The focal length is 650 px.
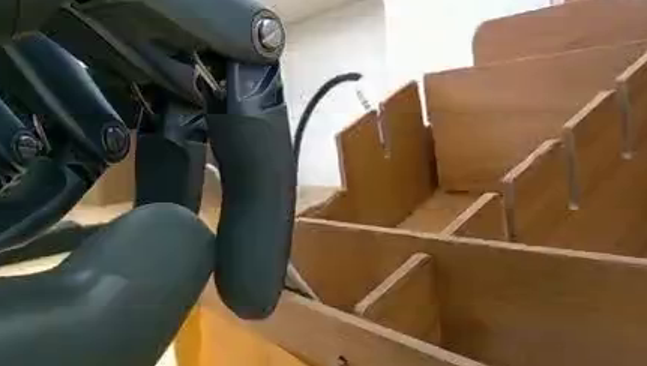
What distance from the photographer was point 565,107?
0.741 feet

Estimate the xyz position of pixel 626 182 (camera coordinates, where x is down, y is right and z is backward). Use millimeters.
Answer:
(0, 80, -187)

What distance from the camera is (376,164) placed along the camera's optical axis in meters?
0.263

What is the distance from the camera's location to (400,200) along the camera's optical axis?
10.57 inches

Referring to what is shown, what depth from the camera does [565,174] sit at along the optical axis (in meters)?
0.173

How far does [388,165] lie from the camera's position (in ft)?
0.874

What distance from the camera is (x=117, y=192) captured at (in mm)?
979

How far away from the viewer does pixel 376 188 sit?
26.3cm

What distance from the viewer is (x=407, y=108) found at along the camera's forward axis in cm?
27.3

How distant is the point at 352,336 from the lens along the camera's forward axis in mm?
137
